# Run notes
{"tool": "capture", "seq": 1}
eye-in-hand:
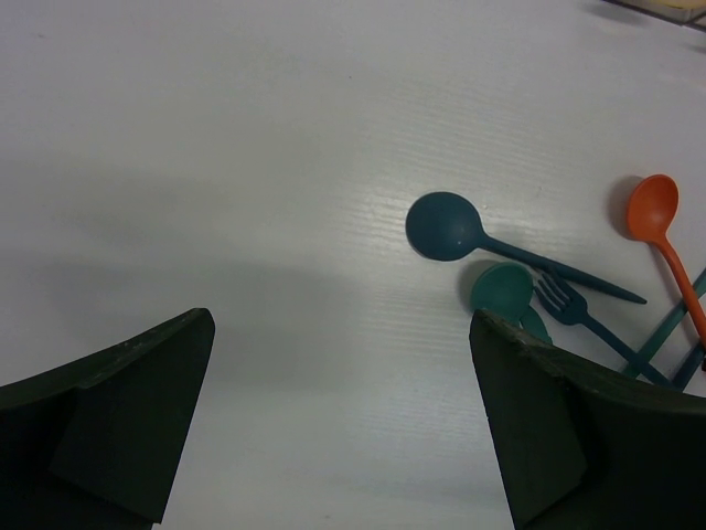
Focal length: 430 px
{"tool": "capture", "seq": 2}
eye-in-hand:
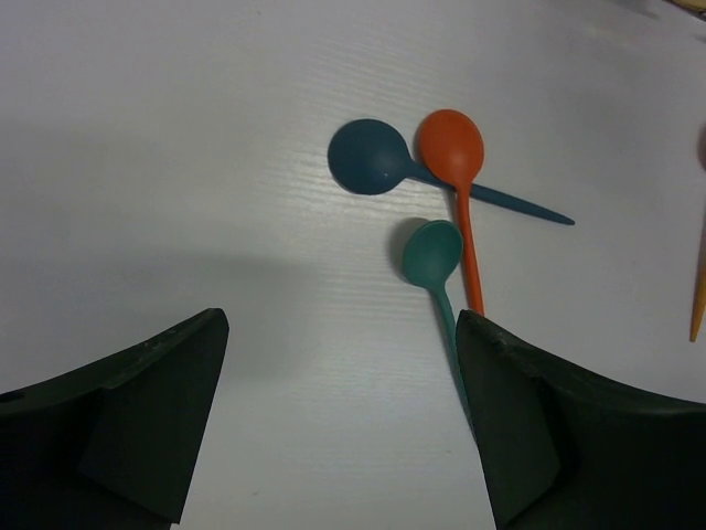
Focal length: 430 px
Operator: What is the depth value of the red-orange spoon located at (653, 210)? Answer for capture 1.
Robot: It's about 0.277 metres away.
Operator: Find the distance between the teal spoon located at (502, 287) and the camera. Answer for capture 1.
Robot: It's roughly 0.264 metres from the lens.
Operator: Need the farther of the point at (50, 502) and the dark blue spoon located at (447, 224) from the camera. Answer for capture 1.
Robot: I'd go with the dark blue spoon located at (447, 224).
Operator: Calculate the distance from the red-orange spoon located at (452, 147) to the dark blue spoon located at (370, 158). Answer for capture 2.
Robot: Estimated: 0.052 metres.
